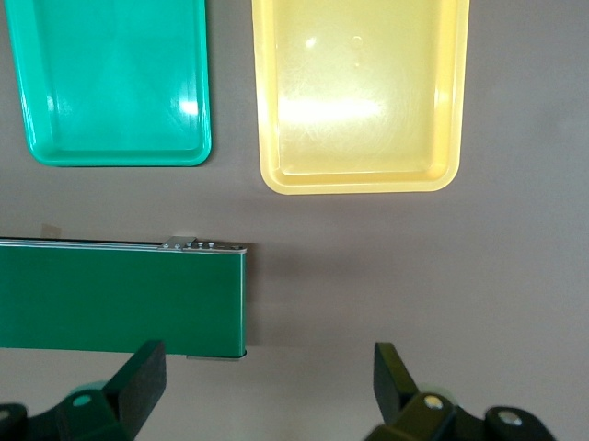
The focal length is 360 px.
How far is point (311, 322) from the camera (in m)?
0.549
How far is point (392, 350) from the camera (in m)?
0.138
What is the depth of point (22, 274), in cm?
47.2
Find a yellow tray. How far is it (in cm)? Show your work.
Position in the image: (361, 77)
Edge pixels: (258, 96), (462, 96)
Apparent size = 462 - 258 = 204 px
Physical size ≈ 26.4 cm
Depth = focal length · physical size / apparent size = 360 · 26.4 / 204 = 46.6 cm
